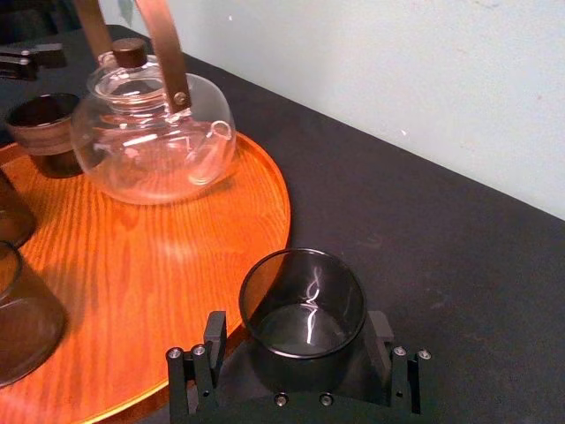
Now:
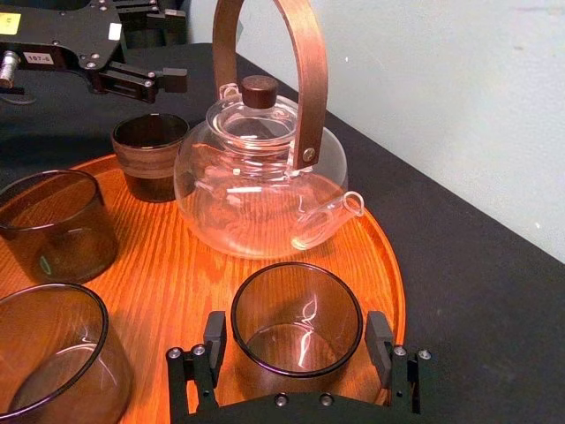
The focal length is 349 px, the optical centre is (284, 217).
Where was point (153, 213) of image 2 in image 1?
[66, 186]
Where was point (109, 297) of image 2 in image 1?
[35, 260]
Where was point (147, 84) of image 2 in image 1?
[23, 62]
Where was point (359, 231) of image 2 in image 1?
[256, 165]
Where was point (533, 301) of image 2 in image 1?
[399, 191]
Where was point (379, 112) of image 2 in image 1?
[267, 62]
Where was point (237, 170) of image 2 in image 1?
[124, 124]
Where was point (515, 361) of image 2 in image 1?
[382, 235]
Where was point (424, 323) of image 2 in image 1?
[312, 224]
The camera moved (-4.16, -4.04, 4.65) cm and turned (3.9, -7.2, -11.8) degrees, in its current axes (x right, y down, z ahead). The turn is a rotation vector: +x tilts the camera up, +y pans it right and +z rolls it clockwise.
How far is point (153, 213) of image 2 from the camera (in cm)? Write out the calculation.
In image 1: (66, 186)
Lens distortion: small
Without the rotation = (66, 186) rotated by (-3.9, 7.2, 11.8) degrees = (131, 174)
Parallax in y = 174 - 213 = -39 px
Pixels from centre = 174 - 217 = -43 px
Depth = (focal length * move down - pixels from centre * move ahead) / parallax = (349 * (-4.04) - (-43) * 4.65) / (-39) = (-1409.96 - (-199.95)) / (-39) = -1210.01 / (-39) = 31.0 cm
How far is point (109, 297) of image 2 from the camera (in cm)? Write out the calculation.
In image 1: (35, 260)
Lens distortion: small
Without the rotation = (35, 260) rotated by (-3.9, 7.2, 11.8) degrees = (89, 236)
Parallax in y = 236 - 297 = -61 px
Pixels from centre = 236 - 217 = 19 px
Depth = (focal length * move down - pixels from centre * move ahead) / parallax = (349 * (-4.04) - 19 * 4.65) / (-61) = (-1409.96 - 88.35) / (-61) = -1498.31 / (-61) = 24.6 cm
